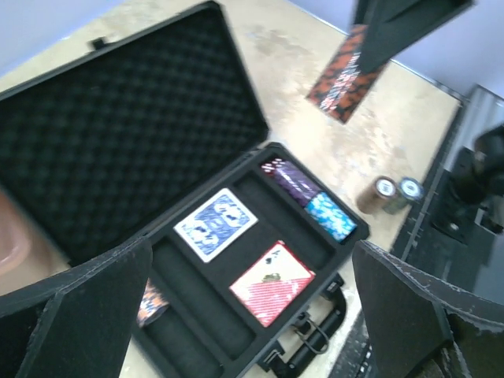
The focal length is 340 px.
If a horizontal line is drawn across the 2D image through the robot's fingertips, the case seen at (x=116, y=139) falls above it.
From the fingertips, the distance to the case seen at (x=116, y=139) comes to 33.2 centimeters.
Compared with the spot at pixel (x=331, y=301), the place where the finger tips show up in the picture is higher.
